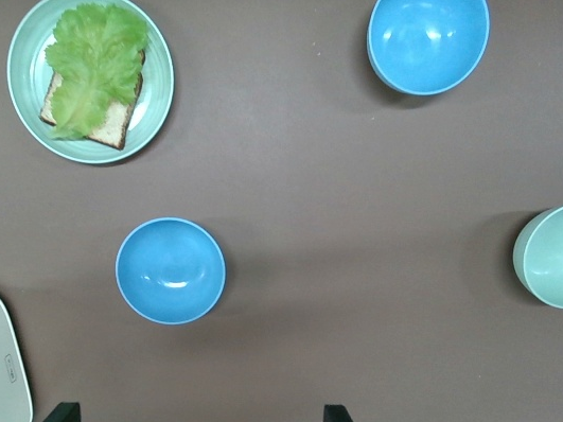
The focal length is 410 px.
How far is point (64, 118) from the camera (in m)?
0.49
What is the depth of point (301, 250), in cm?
55.2
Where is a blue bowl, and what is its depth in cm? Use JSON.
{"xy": [425, 44], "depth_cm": 49.6}
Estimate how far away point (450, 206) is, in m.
0.54
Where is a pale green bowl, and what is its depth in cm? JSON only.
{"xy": [539, 258], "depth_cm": 53.9}
